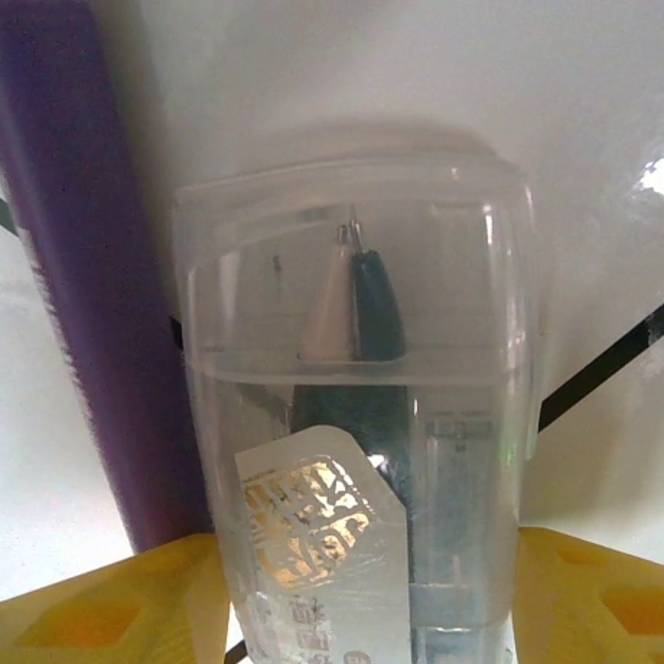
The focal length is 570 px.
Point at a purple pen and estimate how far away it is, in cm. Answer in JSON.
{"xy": [67, 260], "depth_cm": 6.9}
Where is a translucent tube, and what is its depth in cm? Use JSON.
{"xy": [354, 363], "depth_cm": 7.0}
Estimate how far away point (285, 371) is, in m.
0.071
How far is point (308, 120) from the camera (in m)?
0.069
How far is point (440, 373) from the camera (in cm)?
7.0
